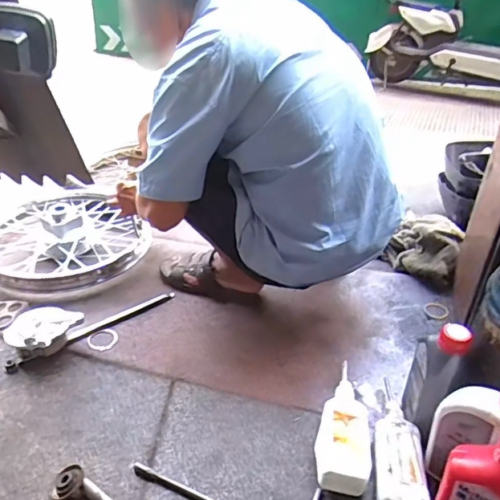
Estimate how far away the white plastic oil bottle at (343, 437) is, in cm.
88.7
